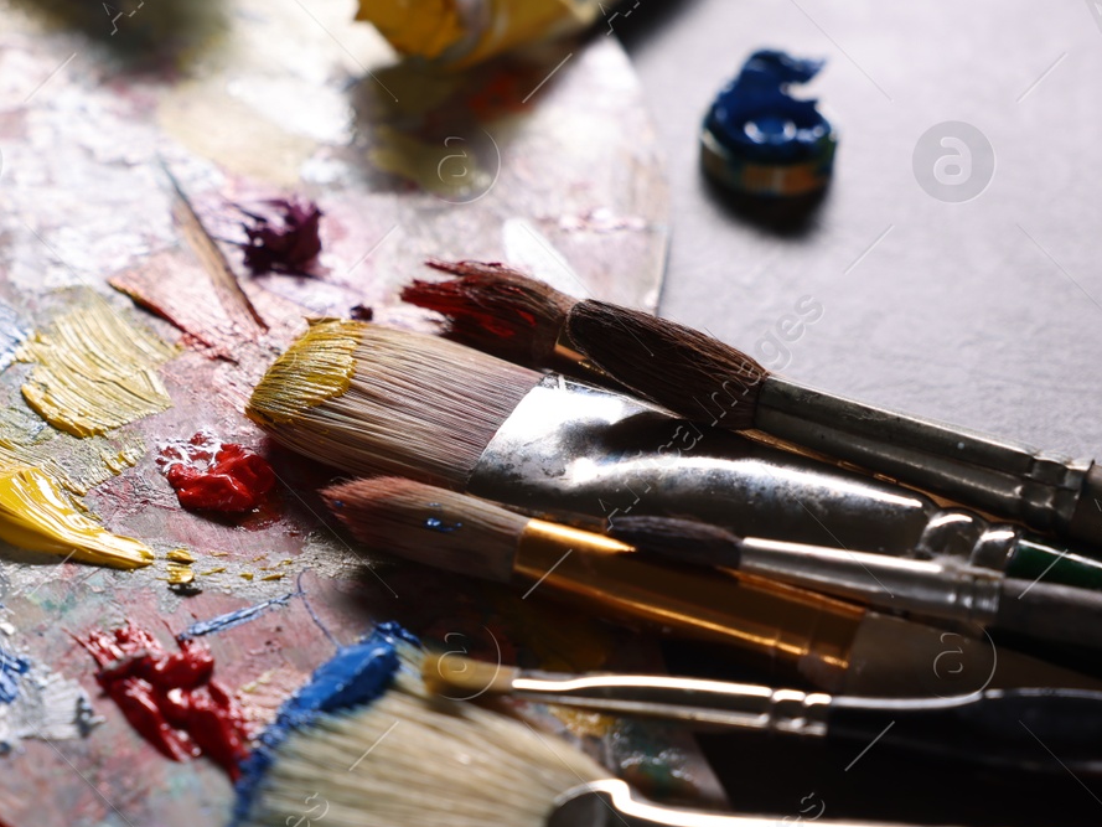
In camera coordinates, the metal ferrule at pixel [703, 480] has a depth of 253 millimetres.
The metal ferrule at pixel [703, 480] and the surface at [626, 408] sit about 12 millimetres from each other.
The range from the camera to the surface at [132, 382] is 277 millimetres.
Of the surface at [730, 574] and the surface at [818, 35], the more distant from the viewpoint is the surface at [818, 35].
